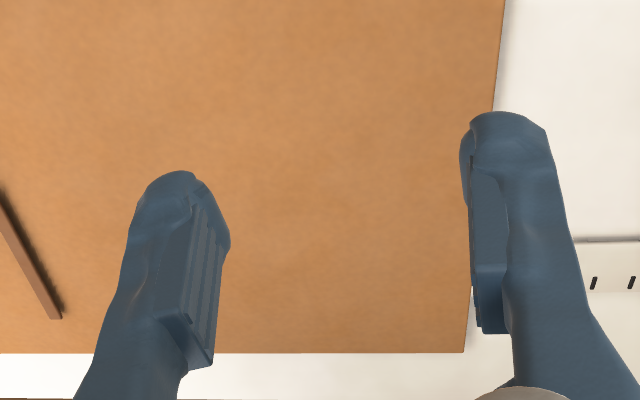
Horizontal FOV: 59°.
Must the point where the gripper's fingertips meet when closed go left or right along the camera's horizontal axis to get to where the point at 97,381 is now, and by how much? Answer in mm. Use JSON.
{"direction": "left", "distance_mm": 38}

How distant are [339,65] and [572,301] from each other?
8.95 inches

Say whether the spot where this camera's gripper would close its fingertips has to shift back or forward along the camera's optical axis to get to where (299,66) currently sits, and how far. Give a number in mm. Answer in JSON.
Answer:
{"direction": "forward", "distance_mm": 166}

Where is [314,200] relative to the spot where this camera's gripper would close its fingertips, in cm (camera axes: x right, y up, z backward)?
(-0.7, -0.3, -21.9)

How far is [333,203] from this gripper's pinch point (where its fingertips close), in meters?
0.219

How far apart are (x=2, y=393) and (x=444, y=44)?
48.7 cm

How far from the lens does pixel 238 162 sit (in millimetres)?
328

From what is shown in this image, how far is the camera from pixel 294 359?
45.2 cm

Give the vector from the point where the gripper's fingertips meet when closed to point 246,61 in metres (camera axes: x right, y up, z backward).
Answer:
(-0.041, 0.068, -0.166)

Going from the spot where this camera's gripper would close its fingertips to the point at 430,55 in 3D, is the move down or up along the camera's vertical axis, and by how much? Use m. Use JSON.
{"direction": "up", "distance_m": 0.069}

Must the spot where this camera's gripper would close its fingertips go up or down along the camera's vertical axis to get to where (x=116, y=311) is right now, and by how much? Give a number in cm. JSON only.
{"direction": "down", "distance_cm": 2.2}

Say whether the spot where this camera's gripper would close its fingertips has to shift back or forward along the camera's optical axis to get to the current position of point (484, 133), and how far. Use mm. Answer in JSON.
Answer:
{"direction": "back", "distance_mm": 19}

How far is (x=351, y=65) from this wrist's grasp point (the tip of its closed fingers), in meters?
0.177

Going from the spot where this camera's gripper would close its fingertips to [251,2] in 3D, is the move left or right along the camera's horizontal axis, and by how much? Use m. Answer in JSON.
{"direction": "left", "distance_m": 0.036}

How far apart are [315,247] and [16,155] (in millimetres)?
188

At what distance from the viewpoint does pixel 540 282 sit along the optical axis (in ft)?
0.263

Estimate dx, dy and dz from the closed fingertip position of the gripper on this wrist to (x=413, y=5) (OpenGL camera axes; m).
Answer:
(0.040, 0.089, -0.143)

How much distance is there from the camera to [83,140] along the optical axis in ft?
1.066

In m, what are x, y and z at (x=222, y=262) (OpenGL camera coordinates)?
(-0.021, -0.014, -0.122)

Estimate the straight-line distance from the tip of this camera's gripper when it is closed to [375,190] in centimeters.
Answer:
21.3
